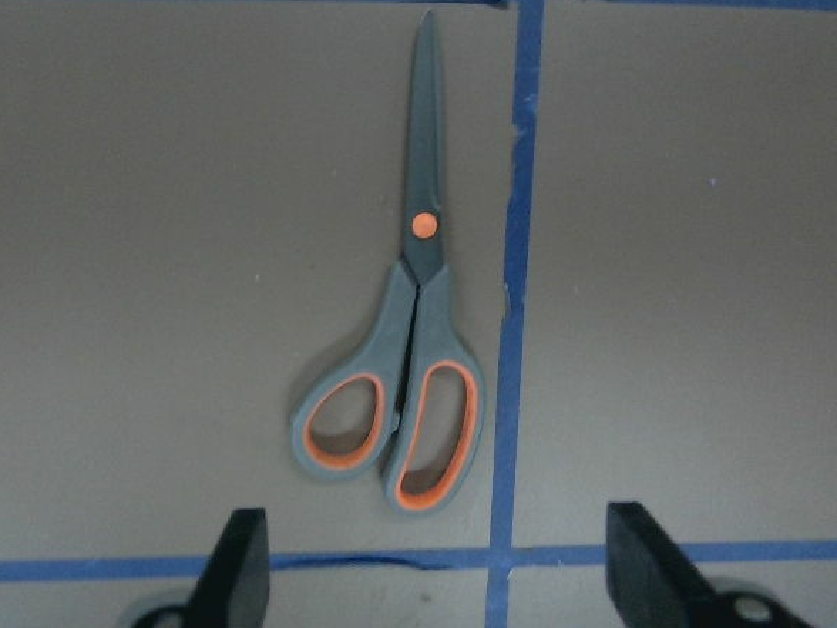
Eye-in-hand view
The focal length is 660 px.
sideways move needed to align with the handle at (436, 346), in cm?
=> right 0.8
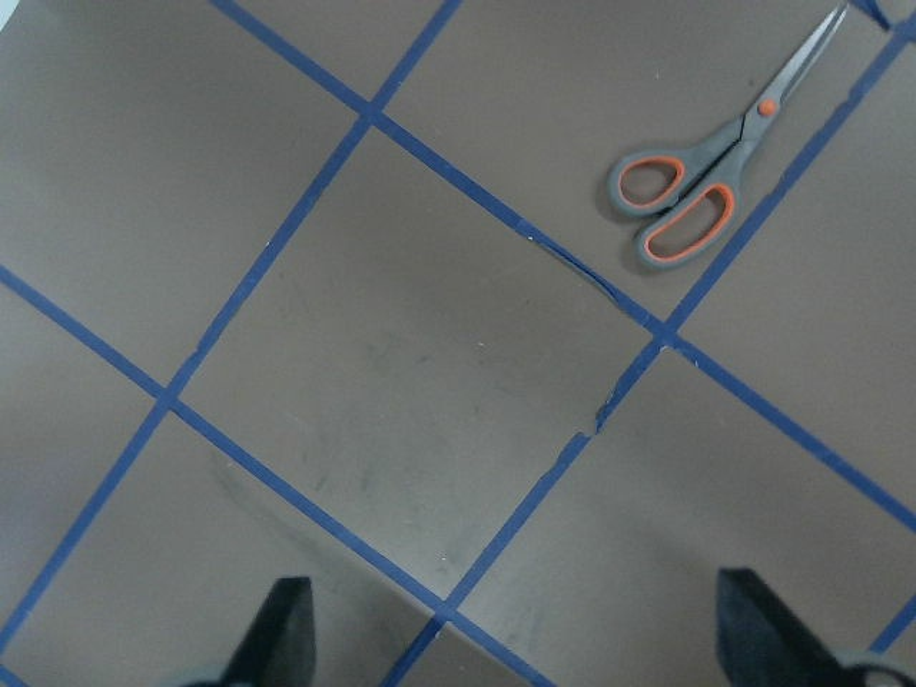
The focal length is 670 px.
sideways move needed to align with the handle at (723, 179), in cm?
=> right 15.1
